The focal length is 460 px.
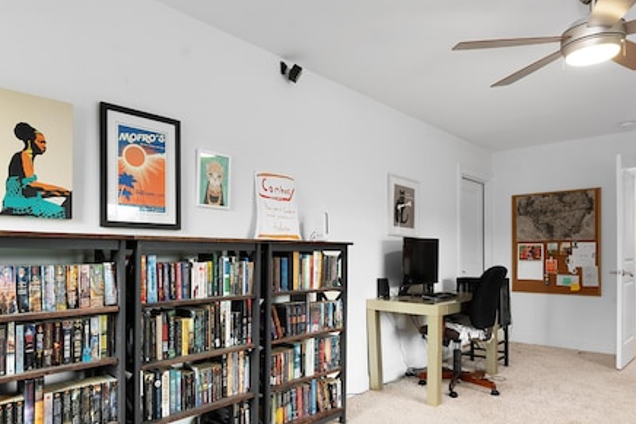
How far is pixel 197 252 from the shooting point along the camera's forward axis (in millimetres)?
2647

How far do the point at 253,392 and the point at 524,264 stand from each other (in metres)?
4.57

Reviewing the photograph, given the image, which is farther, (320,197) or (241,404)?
(320,197)

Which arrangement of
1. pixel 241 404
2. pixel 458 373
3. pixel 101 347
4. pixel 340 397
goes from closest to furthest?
pixel 101 347 → pixel 241 404 → pixel 340 397 → pixel 458 373

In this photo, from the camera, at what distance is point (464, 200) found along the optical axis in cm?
576

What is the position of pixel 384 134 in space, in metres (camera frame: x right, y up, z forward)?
(0.60, 0.70, 4.35)

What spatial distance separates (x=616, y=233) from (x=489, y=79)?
2656 millimetres

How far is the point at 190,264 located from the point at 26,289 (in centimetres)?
76

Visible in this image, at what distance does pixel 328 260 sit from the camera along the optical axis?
3175 mm

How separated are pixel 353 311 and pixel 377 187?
113cm

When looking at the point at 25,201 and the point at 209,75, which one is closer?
the point at 25,201

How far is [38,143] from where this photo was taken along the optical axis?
2.02 m

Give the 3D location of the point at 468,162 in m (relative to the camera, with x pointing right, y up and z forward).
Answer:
(1.81, 0.58, 5.79)

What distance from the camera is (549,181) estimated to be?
19.4 feet

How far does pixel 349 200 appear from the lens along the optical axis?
152 inches

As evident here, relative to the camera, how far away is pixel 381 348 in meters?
4.00

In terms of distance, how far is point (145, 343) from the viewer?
2090 mm

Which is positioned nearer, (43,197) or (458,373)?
(43,197)

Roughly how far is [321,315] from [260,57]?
1.80m

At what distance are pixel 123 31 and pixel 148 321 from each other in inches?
59.9

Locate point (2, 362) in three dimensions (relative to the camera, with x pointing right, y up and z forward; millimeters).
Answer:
(-1218, -579, 1654)

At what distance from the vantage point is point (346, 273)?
3.23 meters

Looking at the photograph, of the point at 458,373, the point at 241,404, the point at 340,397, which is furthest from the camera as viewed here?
the point at 458,373
